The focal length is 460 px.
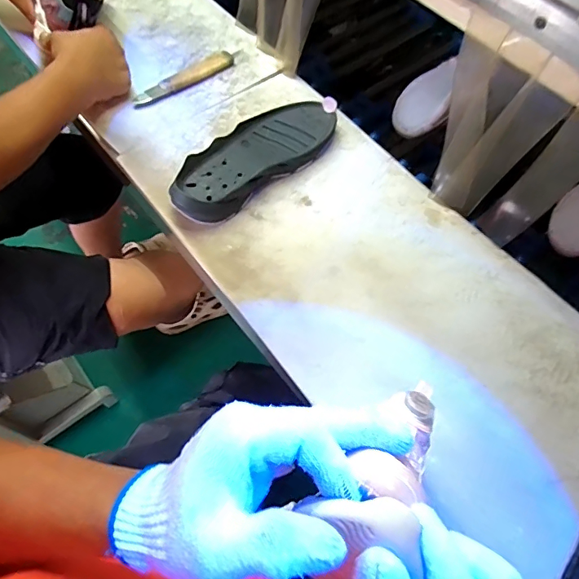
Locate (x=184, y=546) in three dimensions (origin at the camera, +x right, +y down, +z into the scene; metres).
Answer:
(-0.054, 0.132, 0.235)

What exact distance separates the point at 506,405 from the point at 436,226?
22.8 centimetres

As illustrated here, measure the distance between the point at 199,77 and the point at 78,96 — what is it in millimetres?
187

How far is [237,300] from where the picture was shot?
20.75 inches

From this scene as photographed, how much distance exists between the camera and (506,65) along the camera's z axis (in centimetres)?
43.5

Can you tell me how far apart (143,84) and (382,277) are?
0.449 meters

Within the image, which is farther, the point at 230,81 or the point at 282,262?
the point at 230,81

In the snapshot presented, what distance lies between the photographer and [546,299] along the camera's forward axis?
531mm

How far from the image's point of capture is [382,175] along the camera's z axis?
24.00 inches

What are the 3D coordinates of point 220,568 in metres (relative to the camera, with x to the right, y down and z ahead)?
(-0.034, 0.136, 0.224)

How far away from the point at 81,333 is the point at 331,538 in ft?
1.603

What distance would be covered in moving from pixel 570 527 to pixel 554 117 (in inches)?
14.83

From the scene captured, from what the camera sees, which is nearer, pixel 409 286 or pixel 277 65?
pixel 409 286

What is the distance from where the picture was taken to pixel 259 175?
567mm

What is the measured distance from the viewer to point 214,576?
225mm

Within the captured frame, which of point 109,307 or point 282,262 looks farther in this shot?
point 109,307

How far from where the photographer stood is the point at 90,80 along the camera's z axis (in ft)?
1.906

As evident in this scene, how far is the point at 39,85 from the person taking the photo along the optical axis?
52.6 cm

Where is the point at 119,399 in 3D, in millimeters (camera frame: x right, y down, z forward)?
(-450, 291, 1217)

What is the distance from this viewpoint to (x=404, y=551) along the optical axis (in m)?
0.229

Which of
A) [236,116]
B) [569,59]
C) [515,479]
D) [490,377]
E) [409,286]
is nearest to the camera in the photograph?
[569,59]

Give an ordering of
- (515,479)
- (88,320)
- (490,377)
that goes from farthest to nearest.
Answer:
1. (88,320)
2. (490,377)
3. (515,479)

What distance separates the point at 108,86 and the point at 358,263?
1.348ft
